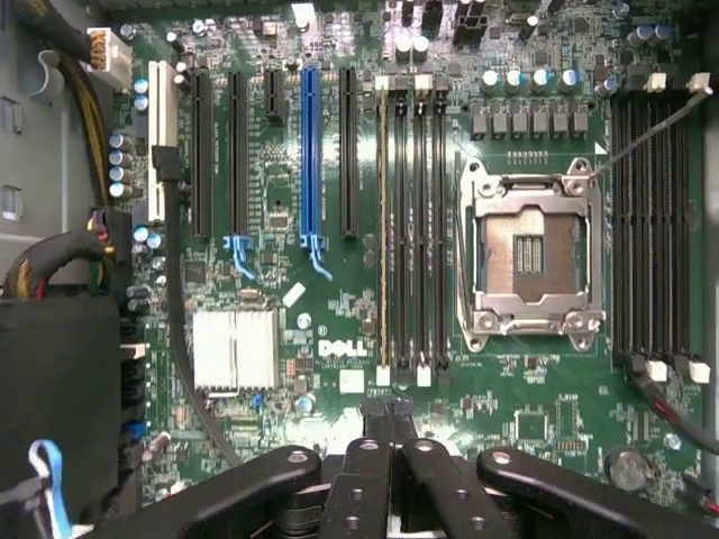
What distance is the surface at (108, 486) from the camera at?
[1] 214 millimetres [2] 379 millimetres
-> 1
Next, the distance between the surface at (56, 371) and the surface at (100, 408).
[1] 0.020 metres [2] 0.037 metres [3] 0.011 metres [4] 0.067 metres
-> 2
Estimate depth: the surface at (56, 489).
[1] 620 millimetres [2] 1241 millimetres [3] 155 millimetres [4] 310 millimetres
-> 3
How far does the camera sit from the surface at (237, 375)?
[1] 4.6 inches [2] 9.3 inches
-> 2
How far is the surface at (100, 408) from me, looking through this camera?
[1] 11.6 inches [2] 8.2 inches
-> 2
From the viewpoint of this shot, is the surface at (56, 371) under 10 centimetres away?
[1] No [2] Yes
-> 1
